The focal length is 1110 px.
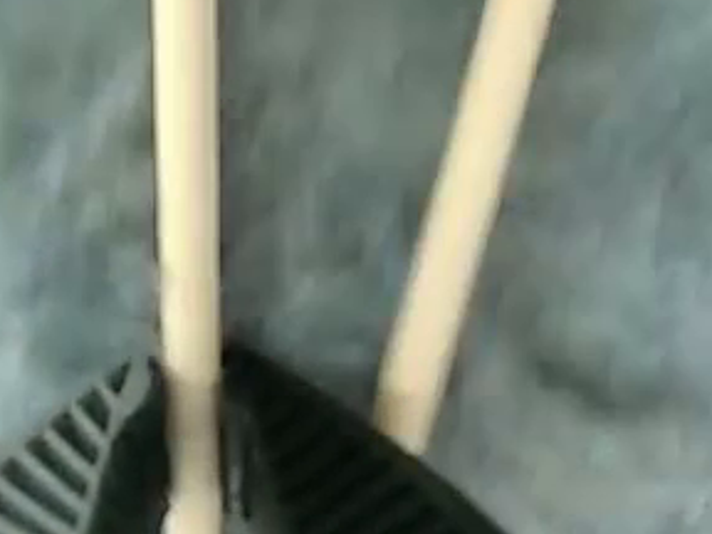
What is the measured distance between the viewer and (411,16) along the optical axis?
109 mm

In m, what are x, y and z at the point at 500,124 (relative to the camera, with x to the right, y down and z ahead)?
(0.014, -0.014, 0.110)

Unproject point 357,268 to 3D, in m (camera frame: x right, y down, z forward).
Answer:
(0.000, 0.000, 0.118)

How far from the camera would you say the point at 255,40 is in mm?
110

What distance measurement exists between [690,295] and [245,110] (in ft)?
0.166

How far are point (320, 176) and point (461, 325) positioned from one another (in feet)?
0.073

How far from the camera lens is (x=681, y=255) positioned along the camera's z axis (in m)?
0.119

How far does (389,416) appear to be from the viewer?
121mm

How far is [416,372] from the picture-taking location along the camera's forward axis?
0.390ft

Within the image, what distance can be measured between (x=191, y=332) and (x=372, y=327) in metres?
0.019

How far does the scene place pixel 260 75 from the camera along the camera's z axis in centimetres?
11.1

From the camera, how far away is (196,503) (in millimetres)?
124

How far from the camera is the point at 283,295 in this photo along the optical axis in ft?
0.389

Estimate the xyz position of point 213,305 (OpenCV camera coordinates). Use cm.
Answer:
(-1.5, 0.4, 11.8)

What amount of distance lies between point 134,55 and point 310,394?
0.039 metres

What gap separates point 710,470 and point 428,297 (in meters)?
0.038

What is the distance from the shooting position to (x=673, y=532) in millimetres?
129

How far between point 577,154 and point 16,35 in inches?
2.27
